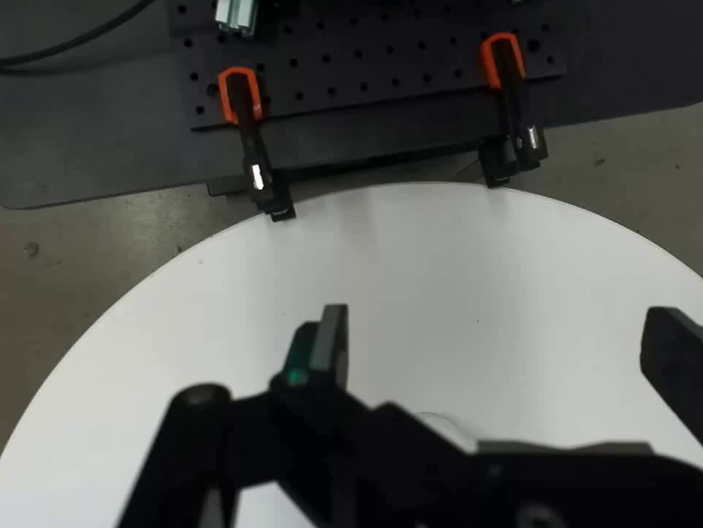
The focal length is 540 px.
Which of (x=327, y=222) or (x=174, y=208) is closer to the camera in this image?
(x=327, y=222)

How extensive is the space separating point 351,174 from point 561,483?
1.623ft

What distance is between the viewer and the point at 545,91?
439 millimetres

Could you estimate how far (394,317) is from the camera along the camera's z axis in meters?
0.538

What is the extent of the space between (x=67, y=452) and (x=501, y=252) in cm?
46.8

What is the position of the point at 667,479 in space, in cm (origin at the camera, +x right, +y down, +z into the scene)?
(5.3, 3.6, 8.7)

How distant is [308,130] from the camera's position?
1.412 ft

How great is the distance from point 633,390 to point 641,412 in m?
0.026

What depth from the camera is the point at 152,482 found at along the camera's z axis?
3.51 inches

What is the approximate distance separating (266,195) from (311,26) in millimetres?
135

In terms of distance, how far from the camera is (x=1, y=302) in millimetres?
1236

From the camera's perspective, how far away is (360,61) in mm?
422

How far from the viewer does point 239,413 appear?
0.360 feet

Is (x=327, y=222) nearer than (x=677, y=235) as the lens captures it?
Yes

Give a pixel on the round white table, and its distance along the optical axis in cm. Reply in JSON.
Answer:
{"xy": [436, 242], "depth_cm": 53.4}

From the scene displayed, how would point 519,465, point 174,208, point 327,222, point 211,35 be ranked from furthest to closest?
point 174,208 > point 327,222 > point 211,35 > point 519,465

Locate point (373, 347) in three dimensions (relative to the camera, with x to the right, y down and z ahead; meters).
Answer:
(0.022, 0.084, 0.540)

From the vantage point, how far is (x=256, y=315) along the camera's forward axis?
1.757 ft
